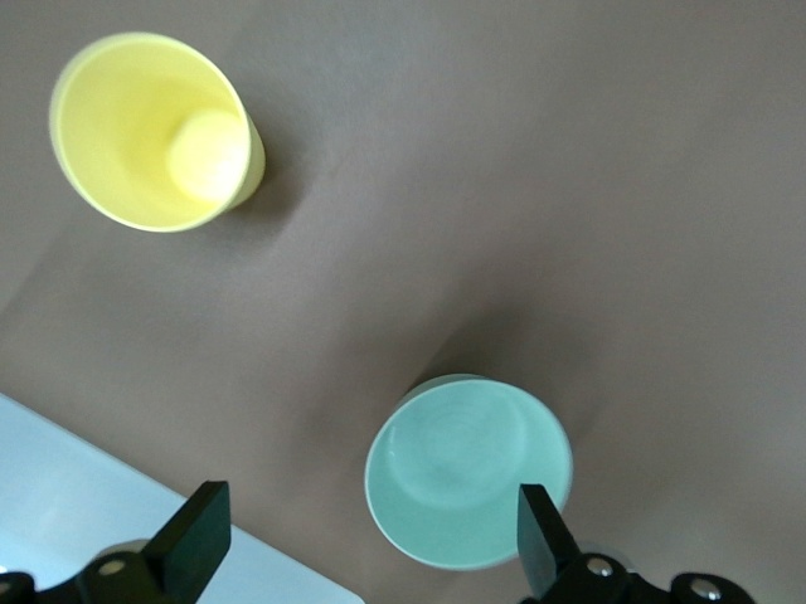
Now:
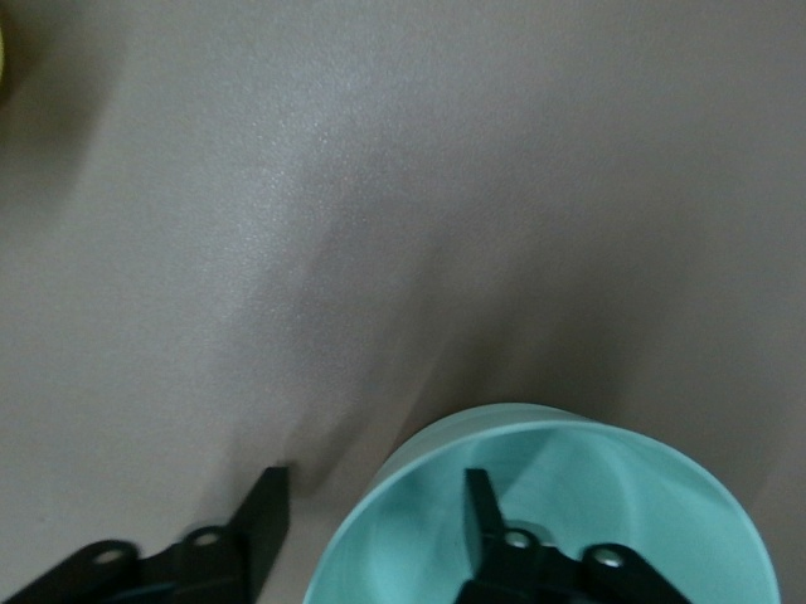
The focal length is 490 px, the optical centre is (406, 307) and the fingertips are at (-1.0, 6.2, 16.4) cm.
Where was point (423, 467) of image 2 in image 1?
[419, 401]
